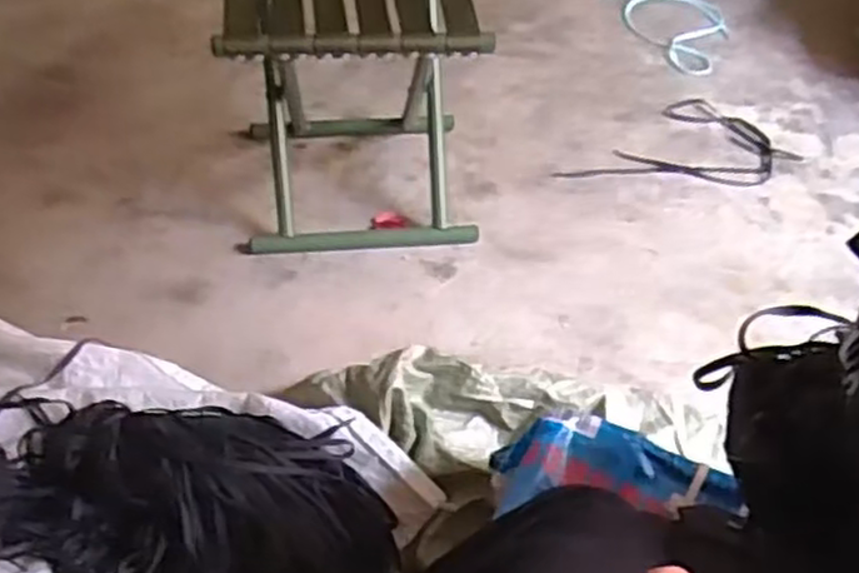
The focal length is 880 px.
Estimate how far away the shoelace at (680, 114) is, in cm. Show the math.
Edge pixels: (553, 177), (803, 159)
True span: about 37.5 cm
Span in pixels = sqrt((803 - 553)^2 + (177 - 159)^2) = 251 px
Distance from the camera = focal length * true span / span in pixels = 880 * 37.5 / 251 = 131.5 cm
